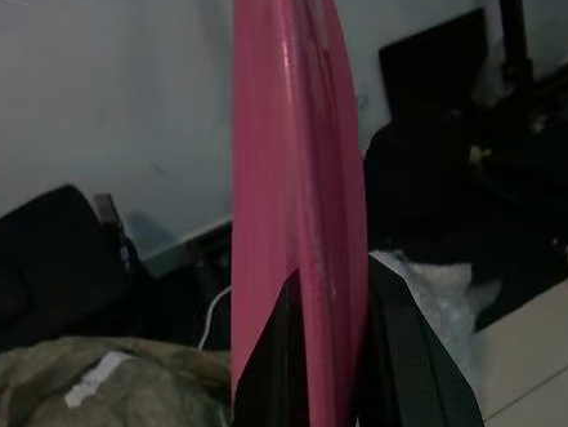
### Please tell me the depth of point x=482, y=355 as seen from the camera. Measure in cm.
110.8 cm

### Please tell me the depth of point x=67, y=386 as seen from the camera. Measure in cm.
74.4 cm

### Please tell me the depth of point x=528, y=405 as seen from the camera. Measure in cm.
97.2 cm

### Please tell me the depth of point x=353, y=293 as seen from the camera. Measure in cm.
7.9 cm

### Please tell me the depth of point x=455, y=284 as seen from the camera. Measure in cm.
125.3 cm

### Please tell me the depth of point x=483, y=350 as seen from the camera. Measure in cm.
111.7 cm

